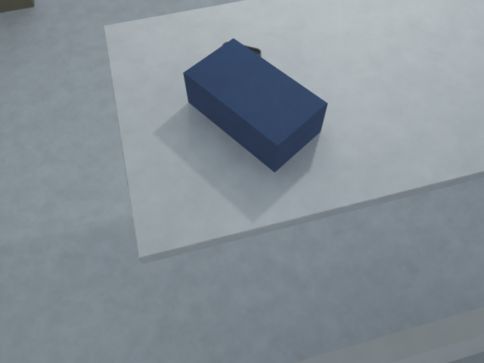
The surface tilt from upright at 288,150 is 0°.
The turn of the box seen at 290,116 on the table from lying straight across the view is 45°.
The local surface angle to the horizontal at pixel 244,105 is 0°.
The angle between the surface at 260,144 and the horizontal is 90°.
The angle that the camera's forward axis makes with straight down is 31°.
